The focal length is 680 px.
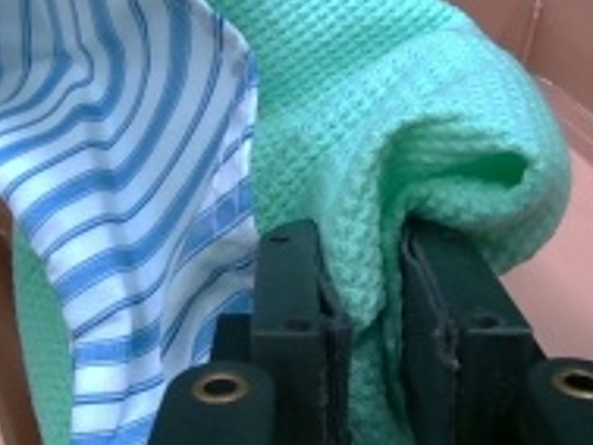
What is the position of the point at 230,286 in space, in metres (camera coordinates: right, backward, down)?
(-0.010, -0.105, 0.010)

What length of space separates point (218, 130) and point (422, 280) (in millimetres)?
43

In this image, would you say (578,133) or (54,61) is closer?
(54,61)

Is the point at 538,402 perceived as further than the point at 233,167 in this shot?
No

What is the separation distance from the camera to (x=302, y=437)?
0.072 m

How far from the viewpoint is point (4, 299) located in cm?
23.3

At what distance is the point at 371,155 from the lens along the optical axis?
9.1 cm

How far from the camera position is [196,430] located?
2.44 inches

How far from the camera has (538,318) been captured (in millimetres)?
237

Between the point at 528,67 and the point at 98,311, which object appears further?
the point at 528,67

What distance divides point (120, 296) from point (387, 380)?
0.154 ft

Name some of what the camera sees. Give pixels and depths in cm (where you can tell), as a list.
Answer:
- mint-green waffle cloth (374,57): 10.7 cm
- blue-and-white striped cloth (92,136)

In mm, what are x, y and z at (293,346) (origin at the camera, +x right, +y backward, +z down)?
(0, -72, 13)

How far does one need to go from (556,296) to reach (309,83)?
16.9 centimetres

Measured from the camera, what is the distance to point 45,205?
0.119 meters

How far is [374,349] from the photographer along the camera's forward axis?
92mm

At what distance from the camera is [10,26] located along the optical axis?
0.143 metres
